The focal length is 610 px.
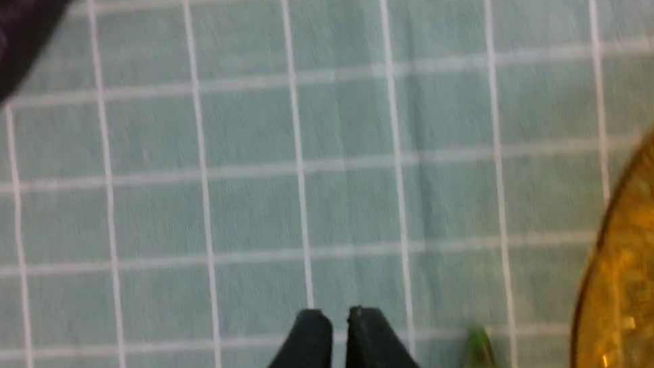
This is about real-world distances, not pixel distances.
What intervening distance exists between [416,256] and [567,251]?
0.227ft

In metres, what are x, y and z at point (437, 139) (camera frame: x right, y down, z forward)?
(0.052, -0.021, 0.287)

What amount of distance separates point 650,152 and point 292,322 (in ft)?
0.571

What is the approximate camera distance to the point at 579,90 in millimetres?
282

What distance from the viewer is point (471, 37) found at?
286 millimetres

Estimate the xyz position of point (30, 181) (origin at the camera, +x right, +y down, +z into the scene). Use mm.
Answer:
(-146, -1, 303)

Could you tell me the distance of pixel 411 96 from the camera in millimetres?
288

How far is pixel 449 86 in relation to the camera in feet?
0.941

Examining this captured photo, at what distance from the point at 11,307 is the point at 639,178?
0.972ft

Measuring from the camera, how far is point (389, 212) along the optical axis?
0.289 meters

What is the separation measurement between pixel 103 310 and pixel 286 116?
13.1 cm

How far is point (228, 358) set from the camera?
294mm

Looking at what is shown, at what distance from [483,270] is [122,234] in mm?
175

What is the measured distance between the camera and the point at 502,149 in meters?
0.285

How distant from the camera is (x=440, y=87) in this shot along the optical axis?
0.287m

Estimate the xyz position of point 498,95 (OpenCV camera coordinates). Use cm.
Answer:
(8.0, -4.1, 28.5)

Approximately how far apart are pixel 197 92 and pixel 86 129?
5.8cm

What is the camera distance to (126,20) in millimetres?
300
